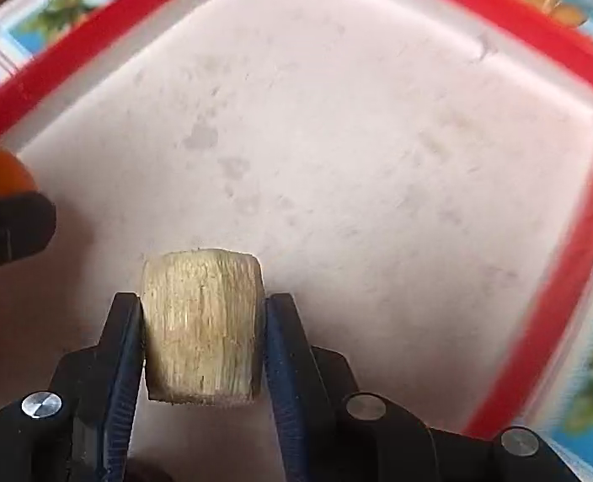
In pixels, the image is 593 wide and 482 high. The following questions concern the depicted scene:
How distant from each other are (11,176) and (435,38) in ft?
0.59

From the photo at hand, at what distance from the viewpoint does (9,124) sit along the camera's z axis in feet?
0.58

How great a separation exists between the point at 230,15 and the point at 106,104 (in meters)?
0.07

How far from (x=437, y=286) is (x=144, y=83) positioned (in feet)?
0.46

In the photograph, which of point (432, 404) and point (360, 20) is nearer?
point (432, 404)

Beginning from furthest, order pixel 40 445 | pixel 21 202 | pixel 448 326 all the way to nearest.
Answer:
pixel 448 326, pixel 21 202, pixel 40 445

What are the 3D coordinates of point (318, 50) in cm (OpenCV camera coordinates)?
(1.1, -7.9, 20.8)

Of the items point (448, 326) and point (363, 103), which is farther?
point (363, 103)

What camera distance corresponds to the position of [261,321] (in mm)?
115

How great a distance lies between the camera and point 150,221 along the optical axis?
17.1cm

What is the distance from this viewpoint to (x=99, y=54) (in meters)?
0.20

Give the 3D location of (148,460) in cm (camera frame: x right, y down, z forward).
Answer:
(-3.9, 6.4, 13.5)

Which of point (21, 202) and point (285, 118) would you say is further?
point (285, 118)

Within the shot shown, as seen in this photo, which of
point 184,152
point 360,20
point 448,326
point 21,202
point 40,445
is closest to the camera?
point 40,445

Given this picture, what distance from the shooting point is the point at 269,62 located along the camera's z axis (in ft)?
0.67

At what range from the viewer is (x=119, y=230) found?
0.17m

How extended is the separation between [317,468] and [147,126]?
0.15 meters

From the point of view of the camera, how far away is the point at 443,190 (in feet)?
0.58

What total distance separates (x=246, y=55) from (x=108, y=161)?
0.243 ft

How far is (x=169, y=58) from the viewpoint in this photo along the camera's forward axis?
0.21 metres

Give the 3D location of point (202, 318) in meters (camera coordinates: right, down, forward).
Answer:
(-0.019, 0.017, 0.107)

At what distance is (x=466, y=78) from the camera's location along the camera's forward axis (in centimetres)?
20.0

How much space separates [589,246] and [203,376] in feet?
0.38
